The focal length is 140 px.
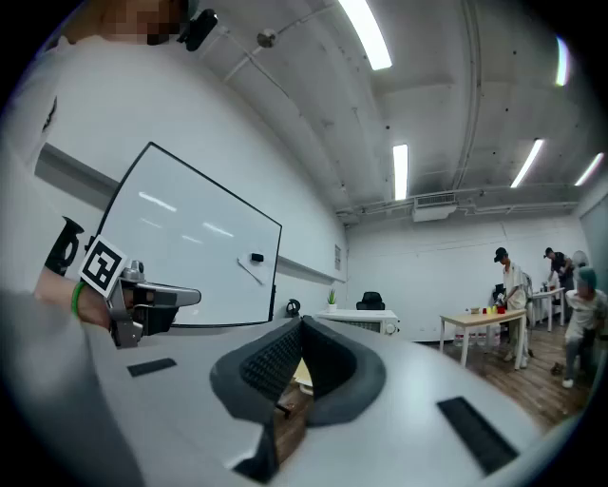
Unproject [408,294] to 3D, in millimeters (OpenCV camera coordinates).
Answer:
(2349, 1066, 2699)

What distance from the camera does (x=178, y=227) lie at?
0.62 meters

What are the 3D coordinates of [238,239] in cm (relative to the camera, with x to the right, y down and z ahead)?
(-45.4, -5.1, 95.7)

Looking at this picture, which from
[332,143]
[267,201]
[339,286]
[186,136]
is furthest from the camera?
[339,286]

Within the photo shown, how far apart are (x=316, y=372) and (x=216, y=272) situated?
0.90 metres

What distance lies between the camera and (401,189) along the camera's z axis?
2.08m

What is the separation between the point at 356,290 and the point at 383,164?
2.85 metres

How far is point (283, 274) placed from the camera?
5.828 ft

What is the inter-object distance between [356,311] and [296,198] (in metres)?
1.65

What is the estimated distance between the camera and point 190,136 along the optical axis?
75.5cm

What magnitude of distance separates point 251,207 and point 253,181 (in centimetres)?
42.2

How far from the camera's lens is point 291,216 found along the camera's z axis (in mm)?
1803

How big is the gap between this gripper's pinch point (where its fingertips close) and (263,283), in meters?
1.08

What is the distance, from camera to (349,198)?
2.80 metres

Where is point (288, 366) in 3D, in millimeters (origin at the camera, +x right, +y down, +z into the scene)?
(-11, 84, 83)

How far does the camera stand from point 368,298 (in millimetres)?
2270

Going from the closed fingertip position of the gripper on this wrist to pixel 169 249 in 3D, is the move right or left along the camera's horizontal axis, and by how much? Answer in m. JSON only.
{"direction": "left", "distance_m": 0.671}

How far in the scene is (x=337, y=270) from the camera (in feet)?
10.11

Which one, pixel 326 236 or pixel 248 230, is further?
pixel 326 236

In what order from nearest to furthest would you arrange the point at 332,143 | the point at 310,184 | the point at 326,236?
the point at 332,143 < the point at 310,184 < the point at 326,236

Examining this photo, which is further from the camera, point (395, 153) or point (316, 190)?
point (316, 190)

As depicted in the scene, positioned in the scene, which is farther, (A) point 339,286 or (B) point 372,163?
(A) point 339,286

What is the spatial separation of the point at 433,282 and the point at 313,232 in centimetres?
286.6

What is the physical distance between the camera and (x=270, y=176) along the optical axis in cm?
153.1

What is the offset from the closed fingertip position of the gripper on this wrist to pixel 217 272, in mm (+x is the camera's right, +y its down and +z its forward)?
(-523, 106, 691)

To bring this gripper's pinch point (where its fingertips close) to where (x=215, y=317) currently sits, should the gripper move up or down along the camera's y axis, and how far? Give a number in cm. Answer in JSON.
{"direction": "down", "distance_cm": 37.6}

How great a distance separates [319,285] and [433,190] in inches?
132.60
